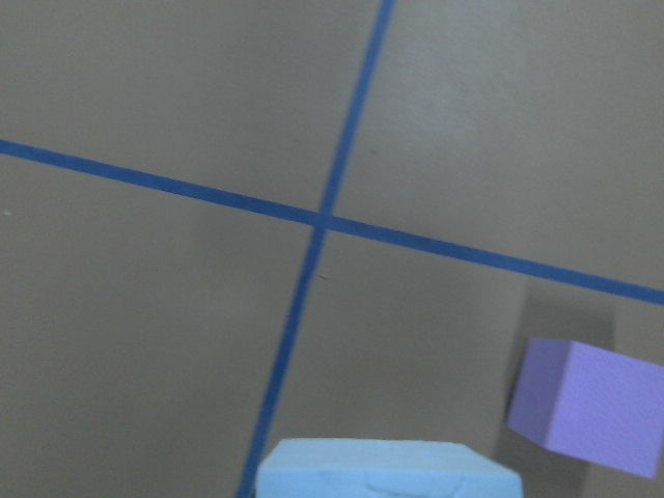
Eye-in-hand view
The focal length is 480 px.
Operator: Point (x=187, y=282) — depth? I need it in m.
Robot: Roughly 0.317 metres.
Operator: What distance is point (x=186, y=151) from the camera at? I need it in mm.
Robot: Roughly 329 millimetres.
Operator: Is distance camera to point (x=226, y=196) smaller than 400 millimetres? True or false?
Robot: True.
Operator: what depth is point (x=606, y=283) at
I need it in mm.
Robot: Roughly 319 millimetres.
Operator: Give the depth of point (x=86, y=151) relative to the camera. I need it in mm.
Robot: Roughly 327 millimetres.
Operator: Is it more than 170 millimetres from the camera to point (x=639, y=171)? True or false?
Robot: True.
